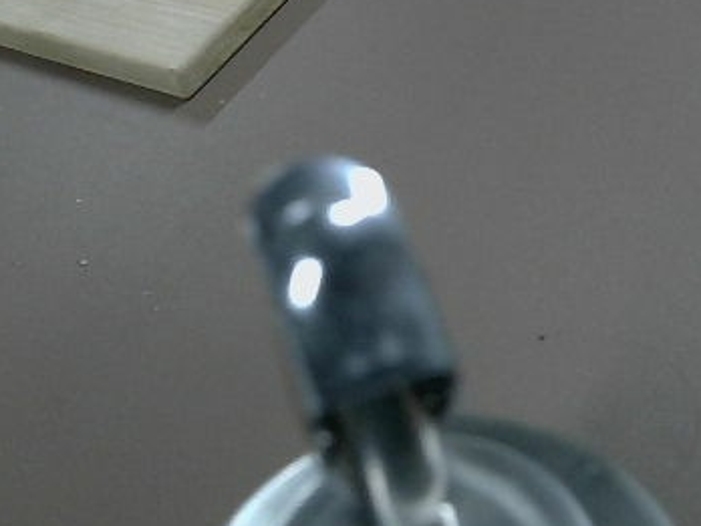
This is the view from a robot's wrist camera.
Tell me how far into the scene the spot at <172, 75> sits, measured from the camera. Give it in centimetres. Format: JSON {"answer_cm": 42.1}
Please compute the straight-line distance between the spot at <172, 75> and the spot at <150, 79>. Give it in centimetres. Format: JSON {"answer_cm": 1.8}
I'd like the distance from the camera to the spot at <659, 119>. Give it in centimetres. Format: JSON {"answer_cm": 35.2}
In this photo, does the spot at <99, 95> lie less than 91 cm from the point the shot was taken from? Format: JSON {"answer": true}
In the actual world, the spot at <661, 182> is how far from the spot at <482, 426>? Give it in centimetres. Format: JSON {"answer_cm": 18.2}
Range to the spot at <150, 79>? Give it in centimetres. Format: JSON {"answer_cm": 43.3}
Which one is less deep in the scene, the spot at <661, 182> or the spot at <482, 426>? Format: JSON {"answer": "spot at <482, 426>"}
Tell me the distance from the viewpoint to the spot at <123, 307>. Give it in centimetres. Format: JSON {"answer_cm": 35.6}
